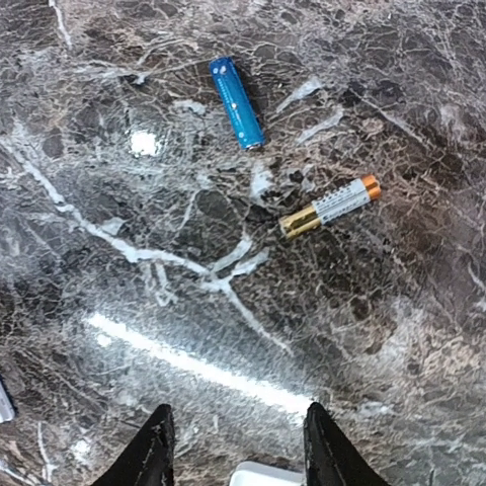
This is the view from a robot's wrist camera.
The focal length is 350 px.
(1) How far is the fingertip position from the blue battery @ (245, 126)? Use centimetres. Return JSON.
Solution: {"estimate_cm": 10.7}
